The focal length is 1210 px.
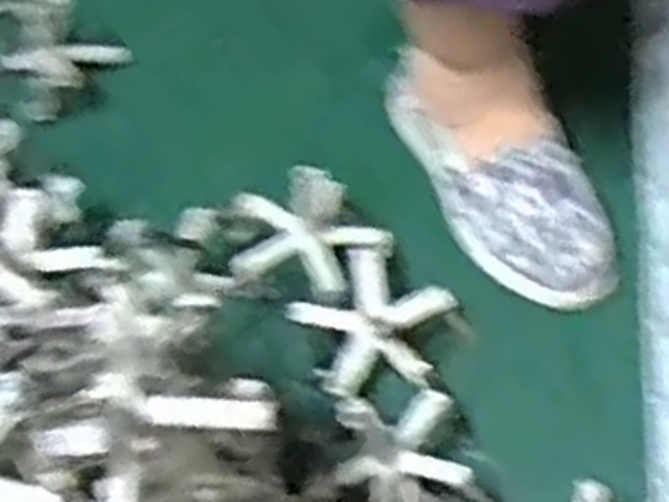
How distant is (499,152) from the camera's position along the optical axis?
36.79 inches

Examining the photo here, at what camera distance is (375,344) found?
34.85 inches

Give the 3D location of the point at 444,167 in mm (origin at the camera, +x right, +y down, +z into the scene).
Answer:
(88, -66, 965)

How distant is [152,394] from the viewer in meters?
0.624

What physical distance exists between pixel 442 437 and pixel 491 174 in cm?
21.3

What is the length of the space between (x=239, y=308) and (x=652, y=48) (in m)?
0.400

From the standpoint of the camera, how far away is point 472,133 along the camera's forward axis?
0.953 meters

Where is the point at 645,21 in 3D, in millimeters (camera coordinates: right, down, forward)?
(263, -195, 1009)

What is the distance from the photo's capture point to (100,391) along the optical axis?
628 millimetres

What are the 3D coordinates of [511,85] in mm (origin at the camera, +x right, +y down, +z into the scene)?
(138, -129, 941)

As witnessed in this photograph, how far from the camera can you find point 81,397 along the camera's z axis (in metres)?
0.626

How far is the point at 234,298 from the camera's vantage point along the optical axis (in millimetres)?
957

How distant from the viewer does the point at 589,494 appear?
2.536 feet

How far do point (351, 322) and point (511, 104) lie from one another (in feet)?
0.705

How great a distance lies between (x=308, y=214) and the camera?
0.937 m

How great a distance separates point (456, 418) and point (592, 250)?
0.544ft

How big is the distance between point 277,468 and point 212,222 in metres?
0.237
